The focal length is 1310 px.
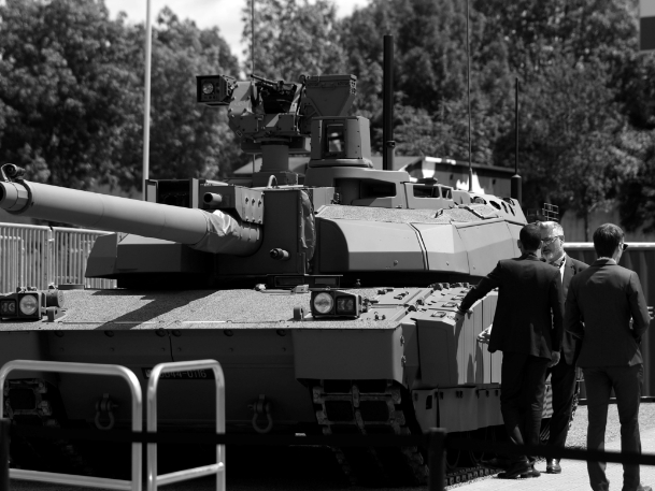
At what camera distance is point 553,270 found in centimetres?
956

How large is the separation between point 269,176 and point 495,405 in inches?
110

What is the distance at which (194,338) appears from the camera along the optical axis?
937cm

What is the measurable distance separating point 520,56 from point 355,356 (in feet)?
140

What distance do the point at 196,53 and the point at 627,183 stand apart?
15.1 metres

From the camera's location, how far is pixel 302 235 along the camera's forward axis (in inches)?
411

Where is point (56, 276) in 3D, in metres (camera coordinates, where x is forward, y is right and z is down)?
(15.26, -3.16, 0.36)

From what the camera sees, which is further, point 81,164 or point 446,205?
point 81,164

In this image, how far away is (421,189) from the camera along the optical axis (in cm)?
1180

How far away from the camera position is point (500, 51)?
48.0 meters

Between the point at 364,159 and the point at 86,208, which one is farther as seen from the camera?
the point at 364,159

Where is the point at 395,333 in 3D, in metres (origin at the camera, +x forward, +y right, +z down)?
(8.86, 0.46, 0.60)

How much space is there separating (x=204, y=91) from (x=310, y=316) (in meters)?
3.79

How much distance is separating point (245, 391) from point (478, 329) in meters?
1.80

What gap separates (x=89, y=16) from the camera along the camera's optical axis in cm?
3606

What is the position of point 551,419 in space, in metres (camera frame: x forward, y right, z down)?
(10.88, 1.85, 1.44)

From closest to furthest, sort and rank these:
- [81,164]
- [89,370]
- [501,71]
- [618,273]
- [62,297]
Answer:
[89,370] → [618,273] → [62,297] → [81,164] → [501,71]

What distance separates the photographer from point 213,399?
9.80m

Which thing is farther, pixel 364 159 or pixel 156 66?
pixel 156 66

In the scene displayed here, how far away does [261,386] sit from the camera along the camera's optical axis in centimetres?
954

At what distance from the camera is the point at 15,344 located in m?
9.72

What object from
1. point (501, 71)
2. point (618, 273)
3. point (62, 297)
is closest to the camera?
point (618, 273)

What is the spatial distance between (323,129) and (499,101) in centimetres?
3260
